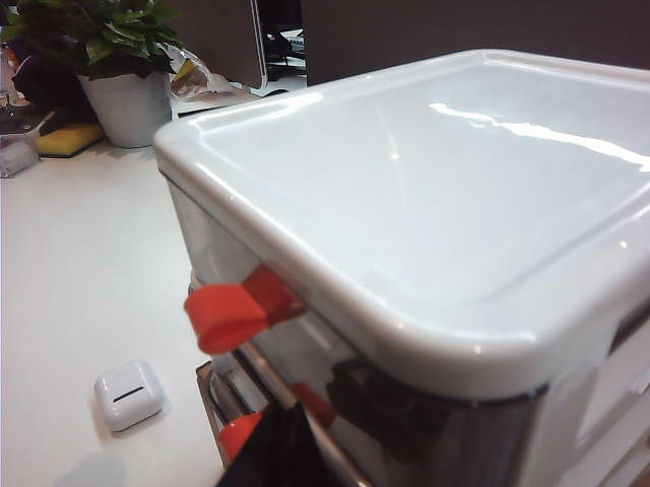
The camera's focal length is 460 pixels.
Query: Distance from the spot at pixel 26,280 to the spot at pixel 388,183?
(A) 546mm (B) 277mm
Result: A
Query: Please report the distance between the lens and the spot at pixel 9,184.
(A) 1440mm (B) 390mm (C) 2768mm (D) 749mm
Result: D
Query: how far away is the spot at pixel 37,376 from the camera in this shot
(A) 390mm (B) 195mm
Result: A
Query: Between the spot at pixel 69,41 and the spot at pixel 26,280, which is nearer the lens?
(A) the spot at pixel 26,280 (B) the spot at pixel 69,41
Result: A
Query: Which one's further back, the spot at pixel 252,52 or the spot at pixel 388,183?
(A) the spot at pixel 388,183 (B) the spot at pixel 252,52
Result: B
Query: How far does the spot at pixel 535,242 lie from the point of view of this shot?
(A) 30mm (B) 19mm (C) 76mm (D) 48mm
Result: C
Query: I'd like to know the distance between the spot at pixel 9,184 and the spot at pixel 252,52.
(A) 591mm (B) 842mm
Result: A
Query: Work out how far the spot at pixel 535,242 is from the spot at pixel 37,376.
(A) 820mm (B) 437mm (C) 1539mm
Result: B
